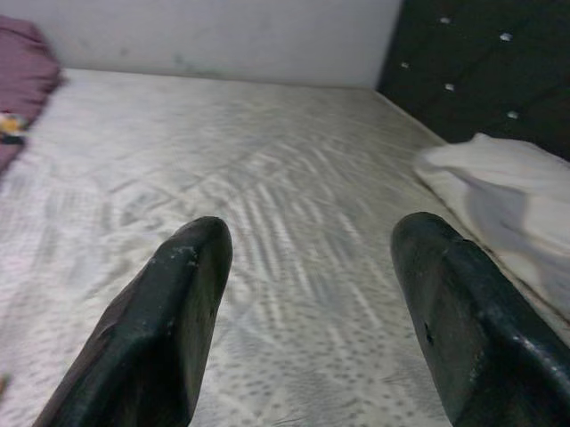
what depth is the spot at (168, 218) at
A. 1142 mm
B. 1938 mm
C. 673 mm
C.
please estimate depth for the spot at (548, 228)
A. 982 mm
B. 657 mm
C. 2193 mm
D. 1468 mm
B.
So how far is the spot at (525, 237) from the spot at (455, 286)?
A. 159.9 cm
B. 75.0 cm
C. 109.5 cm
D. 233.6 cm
B.
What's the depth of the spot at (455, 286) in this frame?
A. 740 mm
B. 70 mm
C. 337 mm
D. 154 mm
B.
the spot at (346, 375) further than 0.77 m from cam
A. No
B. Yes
A.
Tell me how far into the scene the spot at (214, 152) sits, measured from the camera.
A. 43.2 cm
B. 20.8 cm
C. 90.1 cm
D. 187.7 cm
C.
